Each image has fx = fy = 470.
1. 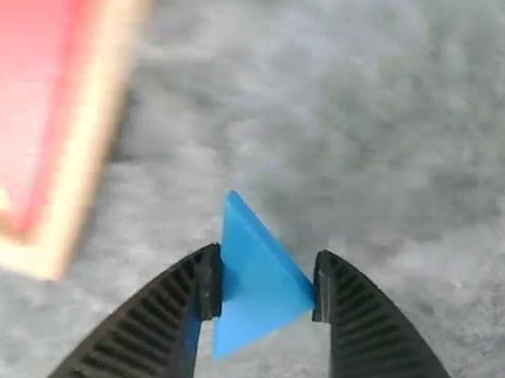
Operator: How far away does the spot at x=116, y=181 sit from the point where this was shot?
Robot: 14 centimeters.
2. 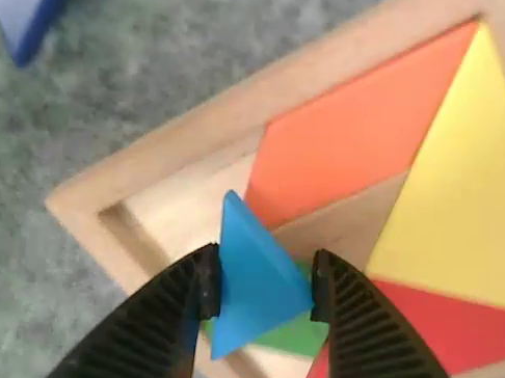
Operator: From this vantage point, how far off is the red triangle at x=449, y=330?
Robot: 14 centimeters.
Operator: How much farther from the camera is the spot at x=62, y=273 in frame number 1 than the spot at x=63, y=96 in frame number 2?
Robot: 3 centimeters.
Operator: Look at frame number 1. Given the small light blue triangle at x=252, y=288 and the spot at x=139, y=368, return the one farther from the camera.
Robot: The small light blue triangle at x=252, y=288.
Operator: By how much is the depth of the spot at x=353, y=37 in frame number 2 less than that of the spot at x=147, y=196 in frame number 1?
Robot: 4 centimeters.
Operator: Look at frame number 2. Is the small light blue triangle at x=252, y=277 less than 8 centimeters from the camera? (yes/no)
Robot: No.
